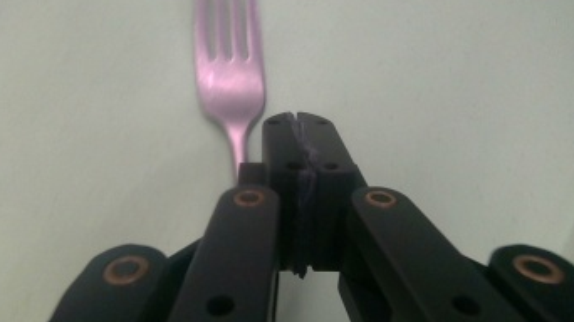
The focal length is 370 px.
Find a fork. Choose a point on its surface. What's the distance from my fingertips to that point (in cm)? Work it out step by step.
Where the fingertips would meet: pixel (286, 163), depth ~ 10.8 cm
Fork: pixel (229, 71), depth ~ 12.8 cm
Ahead = object depth - fingertip depth = 12.8 - 10.8 = 2.0 cm
Right of the fingertips ~ -1.9 cm
Down from the fingertips ~ -3.3 cm
Distance = sqrt(ahead**2 + right**2 + down**2) = sqrt(2.0**2 + (-1.9)**2 + (-3.3)**2) = 4.3 cm
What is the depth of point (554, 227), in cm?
14.0
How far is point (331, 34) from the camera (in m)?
0.136
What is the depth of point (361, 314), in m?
0.078
